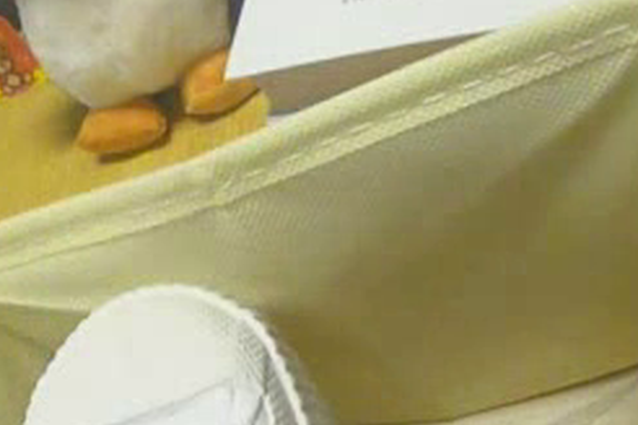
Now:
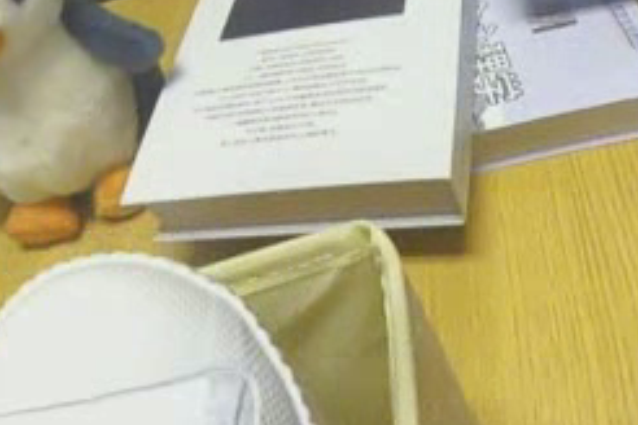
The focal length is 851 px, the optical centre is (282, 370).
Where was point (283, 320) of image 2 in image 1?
[541, 127]
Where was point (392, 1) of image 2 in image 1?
out of view
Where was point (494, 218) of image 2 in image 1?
out of view
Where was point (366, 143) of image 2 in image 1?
out of view
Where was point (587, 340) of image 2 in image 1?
out of view
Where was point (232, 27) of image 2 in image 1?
out of view
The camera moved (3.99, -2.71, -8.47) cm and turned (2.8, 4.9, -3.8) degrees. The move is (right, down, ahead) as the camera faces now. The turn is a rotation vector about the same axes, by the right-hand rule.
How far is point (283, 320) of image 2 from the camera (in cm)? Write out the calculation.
Match in image 1: (541, 127)
Lens distortion: too large to triangulate
Estimated depth ~ 24.6 cm
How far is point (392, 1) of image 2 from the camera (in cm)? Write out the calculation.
Match in image 1: out of view, so can't triangulate
Estimated depth ~ 42.0 cm
